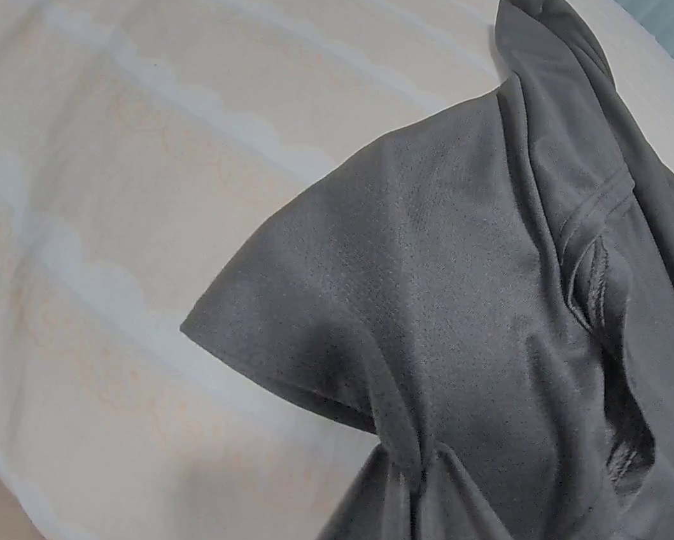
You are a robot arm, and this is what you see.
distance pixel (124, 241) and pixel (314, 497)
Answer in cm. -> approximately 9.6 cm
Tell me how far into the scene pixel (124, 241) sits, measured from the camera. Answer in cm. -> approximately 10.0 cm
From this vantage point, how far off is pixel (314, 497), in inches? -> approximately 3.3 in
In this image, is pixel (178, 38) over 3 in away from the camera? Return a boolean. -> true
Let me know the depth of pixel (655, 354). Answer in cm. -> approximately 11.5 cm
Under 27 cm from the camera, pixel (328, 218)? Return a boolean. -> true
